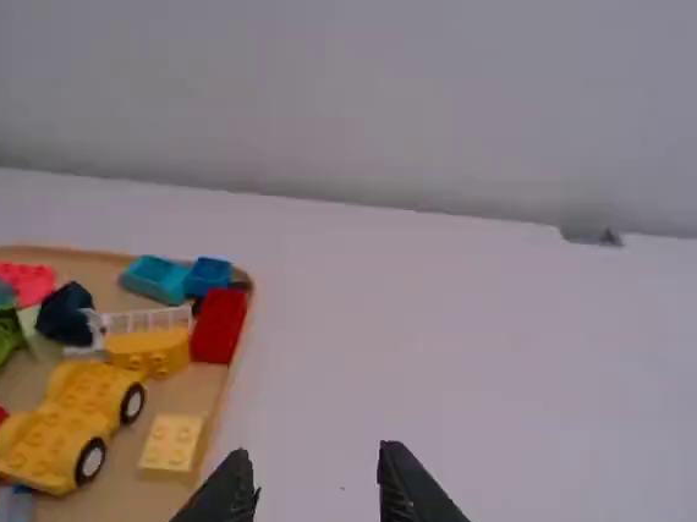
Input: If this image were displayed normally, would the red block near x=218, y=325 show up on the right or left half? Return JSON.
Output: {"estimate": "left"}
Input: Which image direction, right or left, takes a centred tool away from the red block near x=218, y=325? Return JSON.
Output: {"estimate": "right"}
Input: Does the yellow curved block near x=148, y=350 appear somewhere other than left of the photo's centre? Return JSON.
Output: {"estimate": "no"}
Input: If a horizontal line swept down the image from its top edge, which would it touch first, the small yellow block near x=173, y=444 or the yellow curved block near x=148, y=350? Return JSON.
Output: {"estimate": "the yellow curved block"}
